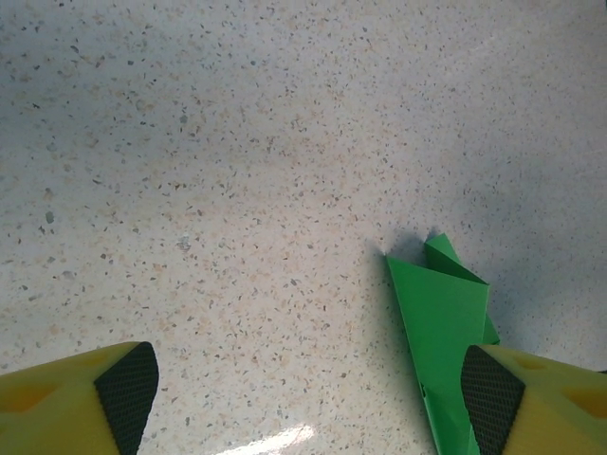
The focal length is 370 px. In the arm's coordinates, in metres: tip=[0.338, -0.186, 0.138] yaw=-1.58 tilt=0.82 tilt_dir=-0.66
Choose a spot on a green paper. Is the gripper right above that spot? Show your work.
Green paper: pixel (441, 298)
Where the gripper would land: (181, 318)
Error right in the picture ≈ 0.157 m
Error up in the picture ≈ 0.010 m
Picture right, in the arm's axes = (cos(yaw), sin(yaw)) = (cos(-1.58), sin(-1.58)) = (-0.009, -1.000)
Picture up, in the arm's axes = (-sin(yaw), cos(yaw)) = (1.000, -0.009)
Move = error right × picture right + error up × picture up = 0.157 × (-0.009, -1.000) + 0.010 × (1.000, -0.009) = (0.009, -0.157) m
Target = tip + move = (0.338, -0.186) + (0.009, -0.157) = (0.347, -0.343) m
Length of the move = √(0.009² + (-0.157)²) = 0.157 m
Lined up (within 0.02 m)? 0.157 ≥ 0.02, so no
